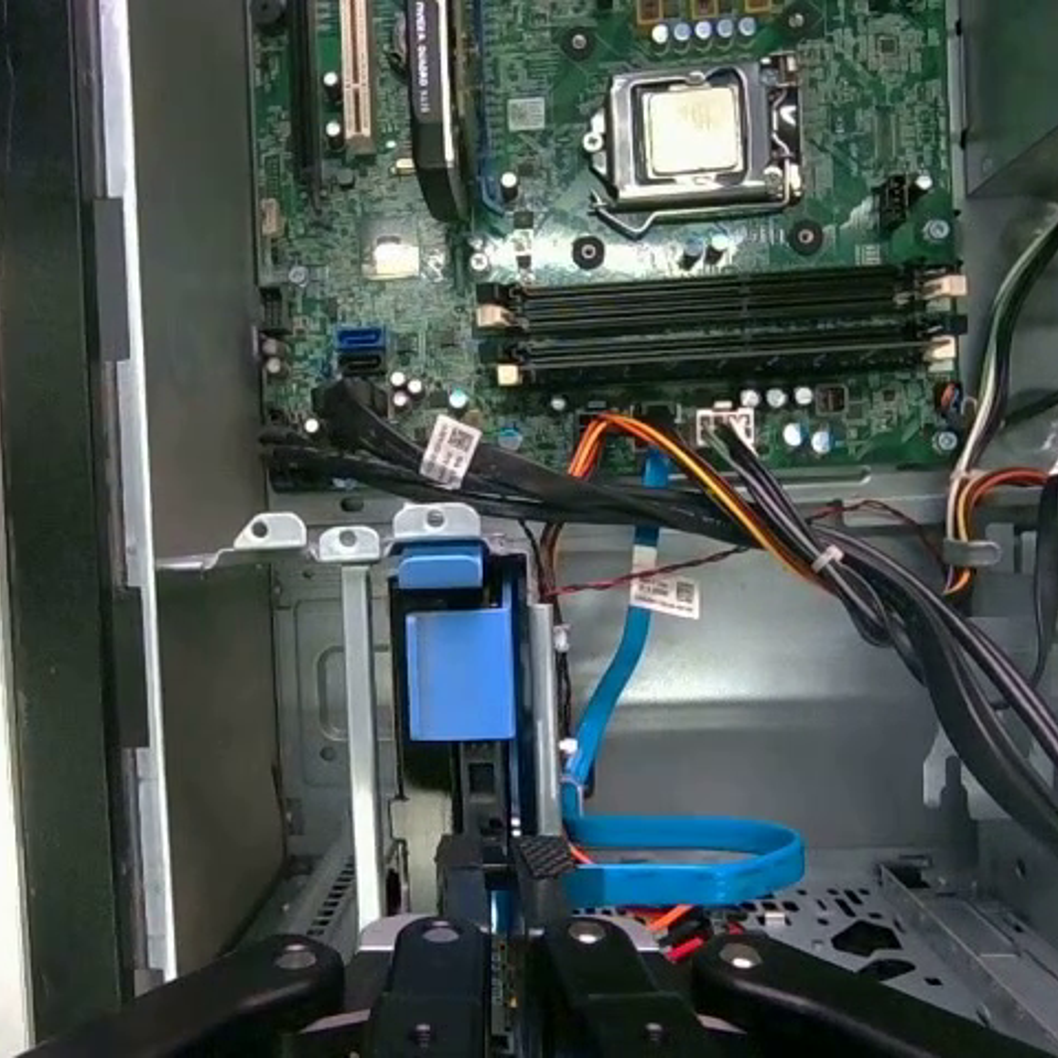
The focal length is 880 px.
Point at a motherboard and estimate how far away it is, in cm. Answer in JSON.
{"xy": [660, 210], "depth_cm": 30.8}
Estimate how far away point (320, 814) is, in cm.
33.6
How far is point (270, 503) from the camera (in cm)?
32.9
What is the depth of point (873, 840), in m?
0.32
